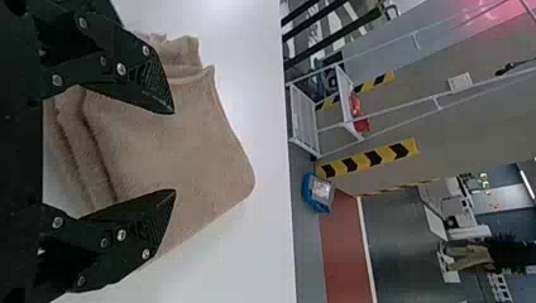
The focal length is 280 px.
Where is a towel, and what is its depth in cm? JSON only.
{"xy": [130, 152], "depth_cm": 25.4}
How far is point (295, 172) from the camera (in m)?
2.107
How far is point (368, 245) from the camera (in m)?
2.831
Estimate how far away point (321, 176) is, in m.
2.305
